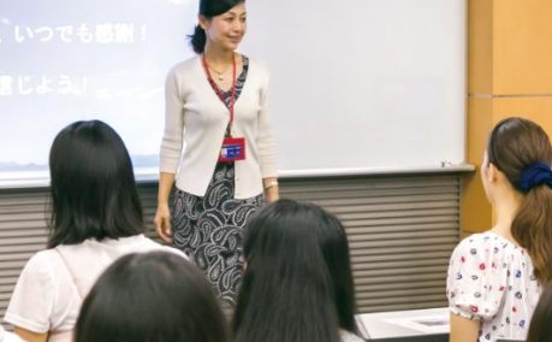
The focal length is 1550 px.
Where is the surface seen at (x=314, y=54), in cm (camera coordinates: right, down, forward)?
(18, -53, 709)

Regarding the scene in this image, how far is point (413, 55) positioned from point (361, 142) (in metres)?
0.49

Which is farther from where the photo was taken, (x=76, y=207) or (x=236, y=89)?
(x=236, y=89)

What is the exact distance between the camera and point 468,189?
7.47 metres

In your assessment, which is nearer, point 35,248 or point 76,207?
point 76,207

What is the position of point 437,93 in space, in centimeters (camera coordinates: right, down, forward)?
(77, -37, 739)

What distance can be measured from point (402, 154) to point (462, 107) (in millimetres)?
397

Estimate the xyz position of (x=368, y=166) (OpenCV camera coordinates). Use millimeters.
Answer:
(433, -20, 7262)

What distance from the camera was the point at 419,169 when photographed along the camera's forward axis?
7347mm

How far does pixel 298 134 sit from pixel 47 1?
131 cm

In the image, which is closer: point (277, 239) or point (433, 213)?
point (277, 239)

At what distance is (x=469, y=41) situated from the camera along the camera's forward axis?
7.44 m

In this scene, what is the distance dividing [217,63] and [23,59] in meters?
0.81

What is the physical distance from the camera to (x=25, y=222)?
661 centimetres

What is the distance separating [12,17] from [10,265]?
3.42ft

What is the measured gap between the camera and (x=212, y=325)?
76.0 inches

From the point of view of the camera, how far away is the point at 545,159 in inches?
175

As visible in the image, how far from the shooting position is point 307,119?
7107 mm

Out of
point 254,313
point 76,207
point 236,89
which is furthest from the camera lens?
point 236,89

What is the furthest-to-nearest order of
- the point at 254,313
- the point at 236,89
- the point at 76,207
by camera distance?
1. the point at 236,89
2. the point at 76,207
3. the point at 254,313

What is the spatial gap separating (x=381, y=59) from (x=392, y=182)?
58 centimetres

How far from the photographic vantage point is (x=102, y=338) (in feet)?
6.19

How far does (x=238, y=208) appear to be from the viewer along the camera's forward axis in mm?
6518
